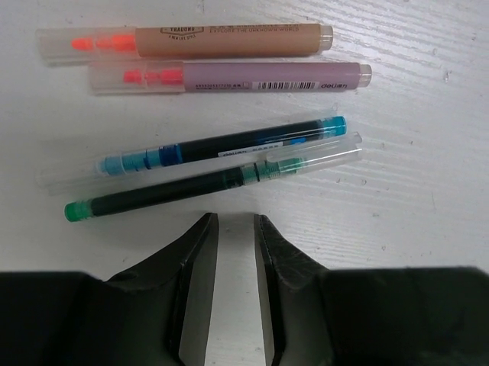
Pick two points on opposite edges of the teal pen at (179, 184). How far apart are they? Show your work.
True span ≈ 14.3 cm
Edges: (65, 209), (356, 146)
Apparent span = √((356 − 65)² + (209 − 146)²) = 298 px
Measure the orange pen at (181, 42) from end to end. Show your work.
True span ≈ 12.3 cm
Edges: (39, 46), (332, 38)
Apparent span = √((332 − 39)² + (46 − 38)²) = 293 px
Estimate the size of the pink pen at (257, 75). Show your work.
True span ≈ 12.1 cm
Edges: (89, 77), (370, 74)
Apparent span = √((370 − 89)² + (77 − 74)²) = 281 px
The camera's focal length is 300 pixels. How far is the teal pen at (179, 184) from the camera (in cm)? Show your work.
Distance from the camera = focal length × true span ÷ apparent span = 300 × 14.3 ÷ 298 = 14.4 cm
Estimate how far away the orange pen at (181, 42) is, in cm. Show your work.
Distance from the camera = focal length × true span ÷ apparent span = 300 × 12.3 ÷ 293 = 12.6 cm
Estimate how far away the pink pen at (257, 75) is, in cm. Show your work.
Distance from the camera = focal length × true span ÷ apparent span = 300 × 12.1 ÷ 281 = 12.9 cm
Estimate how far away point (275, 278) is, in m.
0.070
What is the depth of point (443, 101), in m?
0.142
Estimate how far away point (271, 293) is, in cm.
6.7
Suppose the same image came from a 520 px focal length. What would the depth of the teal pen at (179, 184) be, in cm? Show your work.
Distance from the camera = focal length × true span ÷ apparent span = 520 × 14.3 ÷ 298 = 25.0 cm
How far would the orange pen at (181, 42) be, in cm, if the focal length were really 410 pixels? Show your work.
Distance from the camera = focal length × true span ÷ apparent span = 410 × 12.3 ÷ 293 = 17.2 cm
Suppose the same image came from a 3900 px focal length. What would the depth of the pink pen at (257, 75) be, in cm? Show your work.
Distance from the camera = focal length × true span ÷ apparent span = 3900 × 12.1 ÷ 281 = 167.9 cm
